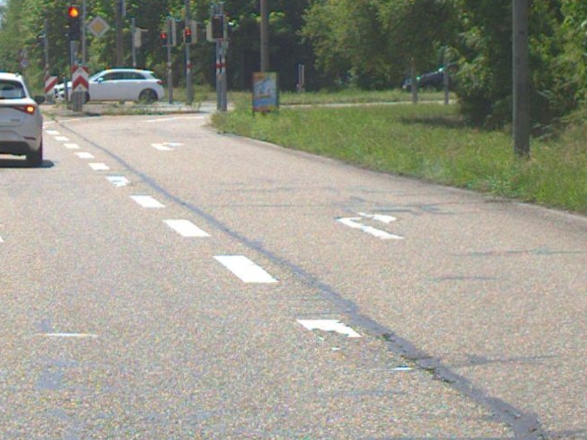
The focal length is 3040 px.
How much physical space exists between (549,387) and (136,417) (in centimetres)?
224

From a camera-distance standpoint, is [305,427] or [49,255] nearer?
[305,427]

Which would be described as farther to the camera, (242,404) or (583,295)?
(583,295)

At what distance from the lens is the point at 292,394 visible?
13.7 metres

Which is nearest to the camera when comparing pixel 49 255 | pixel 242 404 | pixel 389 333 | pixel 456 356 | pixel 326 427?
pixel 326 427

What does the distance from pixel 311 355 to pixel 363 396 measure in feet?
6.46

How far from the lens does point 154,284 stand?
20.3 metres

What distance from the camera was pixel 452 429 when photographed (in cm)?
1245

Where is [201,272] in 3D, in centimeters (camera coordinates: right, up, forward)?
(-65, -37, 2138)

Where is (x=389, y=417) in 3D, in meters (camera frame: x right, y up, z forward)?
(0.40, -0.83, 12.89)

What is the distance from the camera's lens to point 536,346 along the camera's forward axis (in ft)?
52.8

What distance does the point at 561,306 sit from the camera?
735 inches

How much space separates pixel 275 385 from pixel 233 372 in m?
0.71

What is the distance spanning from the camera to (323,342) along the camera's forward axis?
16.1 metres

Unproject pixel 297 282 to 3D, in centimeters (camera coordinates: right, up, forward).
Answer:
(2, -42, 2042)

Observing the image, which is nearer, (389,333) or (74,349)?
(74,349)

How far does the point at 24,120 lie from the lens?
45748 mm

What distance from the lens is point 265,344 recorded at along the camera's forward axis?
633 inches

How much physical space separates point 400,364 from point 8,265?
7338 millimetres

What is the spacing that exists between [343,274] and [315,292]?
1748mm

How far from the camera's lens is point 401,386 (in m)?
14.0

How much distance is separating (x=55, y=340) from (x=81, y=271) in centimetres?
542

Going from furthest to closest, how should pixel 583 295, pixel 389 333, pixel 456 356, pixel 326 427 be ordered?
pixel 583 295, pixel 389 333, pixel 456 356, pixel 326 427
